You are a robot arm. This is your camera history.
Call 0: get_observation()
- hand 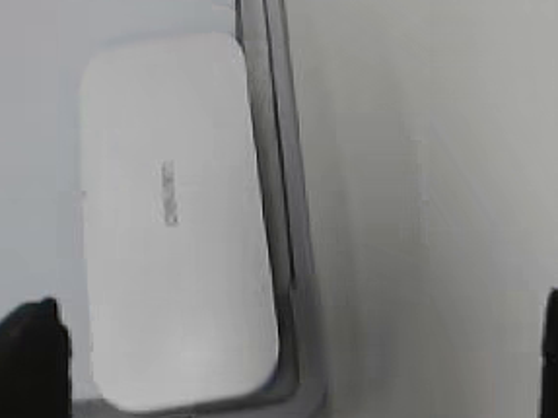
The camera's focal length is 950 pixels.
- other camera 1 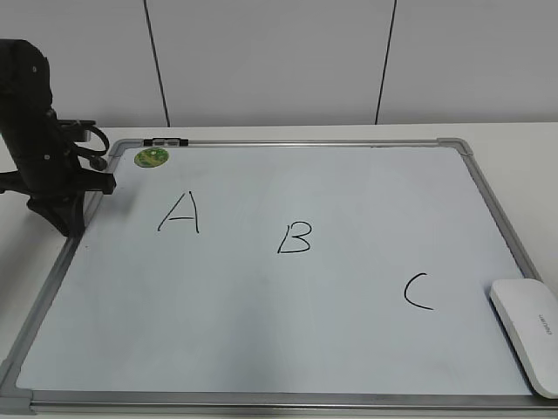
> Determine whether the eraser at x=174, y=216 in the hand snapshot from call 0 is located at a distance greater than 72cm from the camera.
no
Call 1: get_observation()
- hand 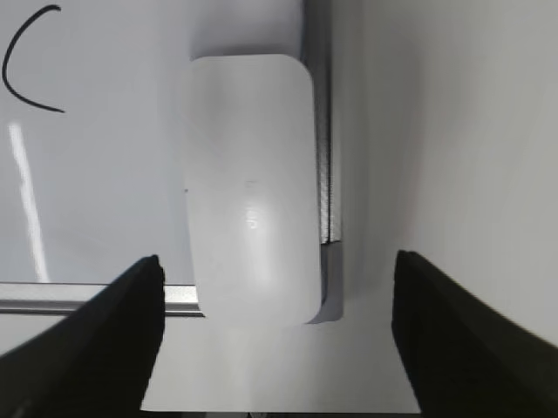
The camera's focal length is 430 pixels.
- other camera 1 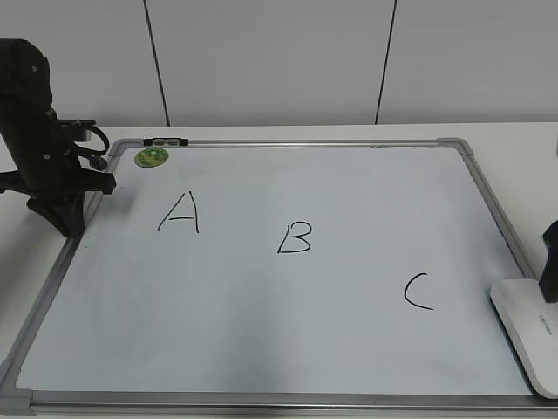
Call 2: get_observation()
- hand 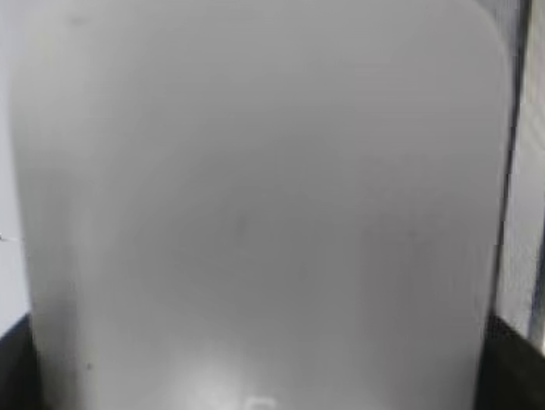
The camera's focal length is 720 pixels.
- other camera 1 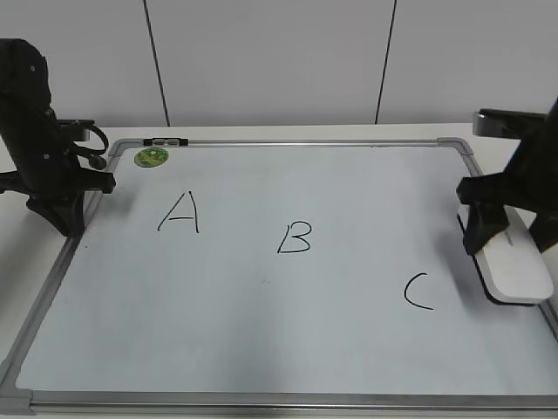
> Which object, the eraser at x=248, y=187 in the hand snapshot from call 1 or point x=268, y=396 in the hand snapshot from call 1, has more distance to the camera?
point x=268, y=396 in the hand snapshot from call 1
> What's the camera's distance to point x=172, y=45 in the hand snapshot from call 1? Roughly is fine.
22cm
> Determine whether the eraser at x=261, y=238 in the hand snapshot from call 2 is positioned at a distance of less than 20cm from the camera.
yes
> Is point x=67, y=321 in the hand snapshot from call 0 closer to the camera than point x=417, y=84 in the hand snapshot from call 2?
no
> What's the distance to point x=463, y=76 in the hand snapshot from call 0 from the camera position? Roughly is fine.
37cm
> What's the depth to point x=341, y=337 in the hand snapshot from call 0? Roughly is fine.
34cm
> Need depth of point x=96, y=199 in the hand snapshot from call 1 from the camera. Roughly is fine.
24cm
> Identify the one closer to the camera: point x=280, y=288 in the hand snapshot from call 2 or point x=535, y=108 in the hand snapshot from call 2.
point x=280, y=288 in the hand snapshot from call 2
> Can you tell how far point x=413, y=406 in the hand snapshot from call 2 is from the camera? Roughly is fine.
10cm
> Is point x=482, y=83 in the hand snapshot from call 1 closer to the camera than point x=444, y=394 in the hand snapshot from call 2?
no
